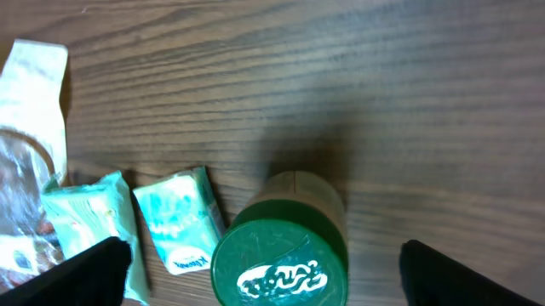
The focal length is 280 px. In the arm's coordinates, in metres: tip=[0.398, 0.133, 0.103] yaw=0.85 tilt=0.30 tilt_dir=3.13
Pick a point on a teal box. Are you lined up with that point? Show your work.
Teal box: pixel (176, 201)
Going straight down, the gripper lands at: (283, 214)
Error right in the image ~ -0.084 m
Error up in the image ~ -0.021 m, ignoring height (the point only appears above the landing spot because of the viewpoint)
Image right, in the arm's axes = (cos(yaw), sin(yaw)) = (cos(0.85), sin(0.85)) = (0.660, 0.751)
Image up, in the arm's axes = (-sin(yaw), cos(yaw)) = (-0.751, 0.660)
Move = error right * image right + error up * image up = -0.084 * (0.660, 0.751) + (-0.021) * (-0.751, 0.660) = (-0.040, -0.077) m
Target = tip + move = (0.398, 0.133) + (-0.040, -0.077) = (0.358, 0.056) m
Distance to move = sqrt((-0.040)**2 + (-0.077)**2) = 0.087 m
Lined up (within 0.02 m)? 0.087 >= 0.02, so no
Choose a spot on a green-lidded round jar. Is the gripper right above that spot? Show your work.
Green-lidded round jar: pixel (278, 266)
Going straight down, the gripper lands at: (283, 214)
Error right in the image ~ -0.001 m
Error up in the image ~ -0.022 m
Image right, in the arm's axes = (cos(yaw), sin(yaw)) = (cos(0.85), sin(0.85)) = (0.660, 0.751)
Image up, in the arm's axes = (-sin(yaw), cos(yaw)) = (-0.751, 0.660)
Move = error right * image right + error up * image up = -0.001 * (0.660, 0.751) + (-0.022) * (-0.751, 0.660) = (0.016, -0.015) m
Target = tip + move = (0.398, 0.133) + (0.016, -0.015) = (0.414, 0.118) m
Distance to move = sqrt(0.016**2 + (-0.015)**2) = 0.022 m
Lined up (within 0.02 m)? 0.022 >= 0.02, so no
